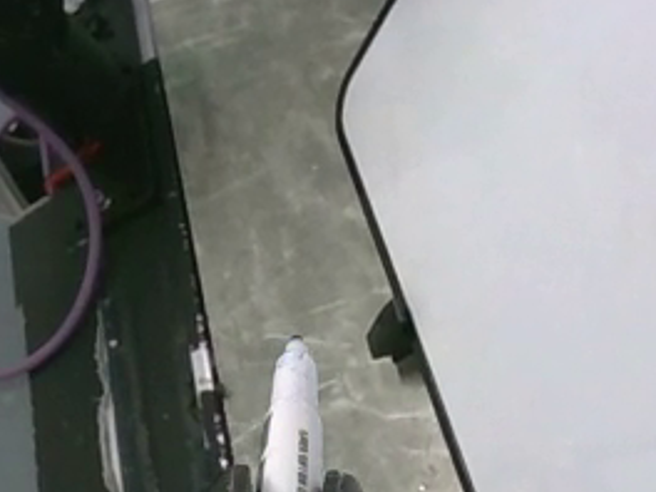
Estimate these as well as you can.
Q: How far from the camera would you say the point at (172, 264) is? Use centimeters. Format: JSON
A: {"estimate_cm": 54.8}
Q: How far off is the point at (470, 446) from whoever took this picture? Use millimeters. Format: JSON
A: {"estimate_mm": 376}
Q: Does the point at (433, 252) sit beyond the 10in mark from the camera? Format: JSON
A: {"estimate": true}
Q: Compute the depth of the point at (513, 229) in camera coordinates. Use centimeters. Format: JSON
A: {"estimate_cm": 37.4}
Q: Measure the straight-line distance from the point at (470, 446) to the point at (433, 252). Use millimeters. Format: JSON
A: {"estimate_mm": 86}
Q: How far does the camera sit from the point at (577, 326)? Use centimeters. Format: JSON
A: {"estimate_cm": 33.5}
